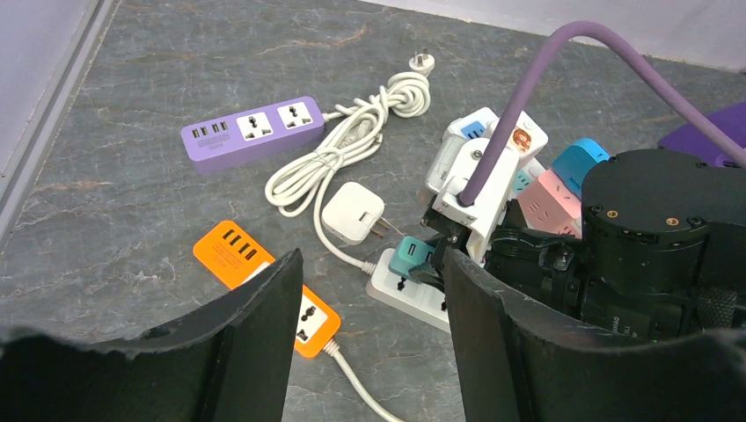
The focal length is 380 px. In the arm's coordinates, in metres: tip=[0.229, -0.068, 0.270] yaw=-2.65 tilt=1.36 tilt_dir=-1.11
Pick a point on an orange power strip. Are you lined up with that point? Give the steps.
Orange power strip: at (229, 252)
Going straight down, the gripper lands at: (329, 349)
Offset right in the picture: about -0.104 m
Offset up in the picture: about 0.084 m
Picture right, in the arm's axes = (cos(yaw), sin(yaw)) = (cos(-2.65), sin(-2.65)) = (-0.882, -0.472)
Picture up, in the arm's axes = (-sin(yaw), cos(yaw)) = (0.472, -0.882)
Move = offset right * picture right + offset up * picture up = -0.104 * (-0.882, -0.472) + 0.084 * (0.472, -0.882) = (0.131, -0.025) m
New position = tip + move = (0.229, -0.068) + (0.131, -0.025) = (0.360, -0.093) m
Distance to move = sqrt(0.131^2 + (-0.025)^2) = 0.133 m
Lined up (within 0.02 m)? 0.133 >= 0.02, so no
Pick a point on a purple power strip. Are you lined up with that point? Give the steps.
Purple power strip: at (231, 140)
Going straight down, the gripper lands at: (329, 349)
Offset right in the picture: about -0.124 m
Offset up in the picture: about 0.216 m
Picture right, in the arm's axes = (cos(yaw), sin(yaw)) = (cos(-2.65), sin(-2.65)) = (-0.882, -0.472)
Picture up, in the arm's axes = (-sin(yaw), cos(yaw)) = (0.472, -0.882)
Move = offset right * picture right + offset up * picture up = -0.124 * (-0.882, -0.472) + 0.216 * (0.472, -0.882) = (0.211, -0.132) m
New position = tip + move = (0.229, -0.068) + (0.211, -0.132) = (0.440, -0.200) m
Distance to move = sqrt(0.211^2 + (-0.132)^2) = 0.249 m
Lined up (within 0.02 m)? 0.249 >= 0.02, so no
